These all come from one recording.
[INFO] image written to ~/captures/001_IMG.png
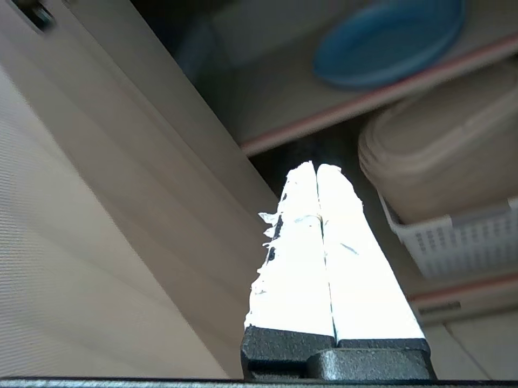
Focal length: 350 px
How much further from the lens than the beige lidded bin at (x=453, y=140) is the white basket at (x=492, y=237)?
3.7 inches

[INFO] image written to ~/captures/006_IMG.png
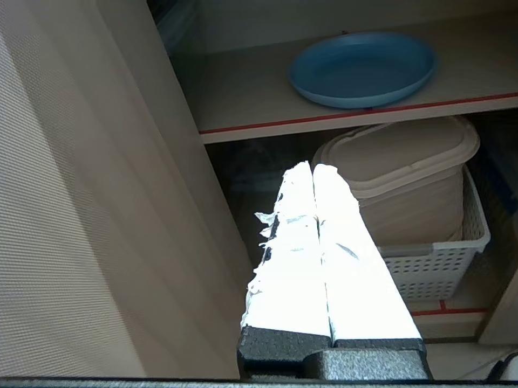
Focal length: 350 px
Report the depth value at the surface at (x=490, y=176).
23.8 inches

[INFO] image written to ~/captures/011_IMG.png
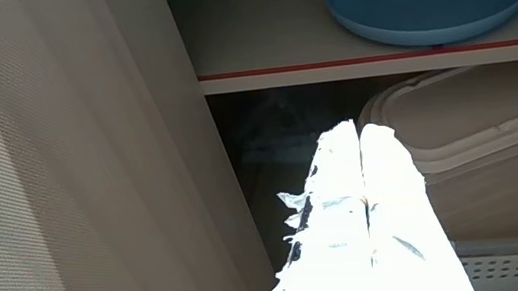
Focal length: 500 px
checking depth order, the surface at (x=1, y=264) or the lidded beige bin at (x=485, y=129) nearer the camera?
the surface at (x=1, y=264)

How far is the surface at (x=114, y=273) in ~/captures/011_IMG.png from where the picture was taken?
11.9 inches

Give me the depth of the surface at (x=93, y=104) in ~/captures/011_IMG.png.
11.7 inches

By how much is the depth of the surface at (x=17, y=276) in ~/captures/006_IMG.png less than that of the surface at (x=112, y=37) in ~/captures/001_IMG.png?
4.1 inches

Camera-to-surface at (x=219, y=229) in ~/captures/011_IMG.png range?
18.6 inches

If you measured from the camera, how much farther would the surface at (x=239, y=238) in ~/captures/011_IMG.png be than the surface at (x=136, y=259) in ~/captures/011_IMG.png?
7.9 inches

